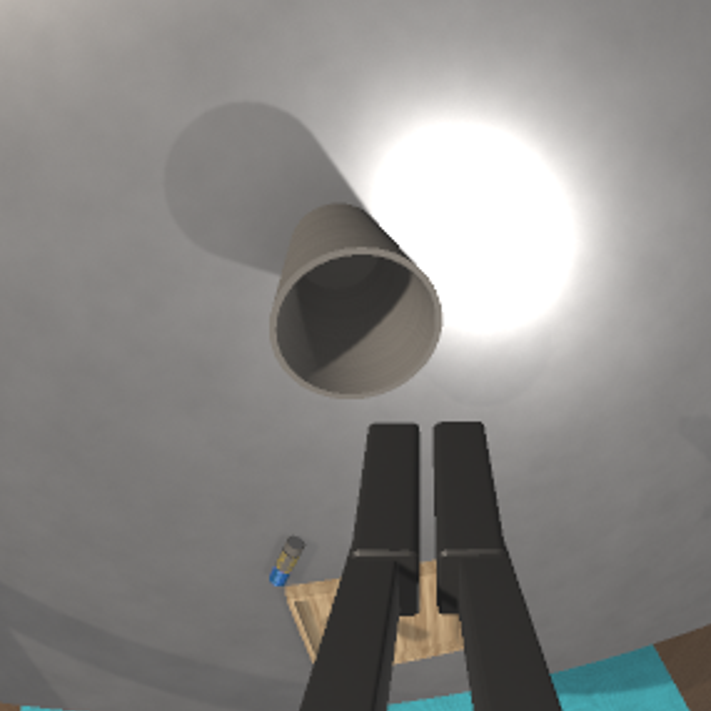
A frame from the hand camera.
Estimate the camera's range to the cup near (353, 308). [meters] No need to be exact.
Around 0.32 meters.

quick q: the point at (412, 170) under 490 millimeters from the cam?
Yes.

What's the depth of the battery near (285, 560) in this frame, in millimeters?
Somewhere near 447 millimeters.

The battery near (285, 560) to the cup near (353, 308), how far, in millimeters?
Around 226 millimeters.

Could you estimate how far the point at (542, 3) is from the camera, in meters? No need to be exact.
The camera is 0.27 meters from the point at (542, 3).

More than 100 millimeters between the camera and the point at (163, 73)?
Yes.

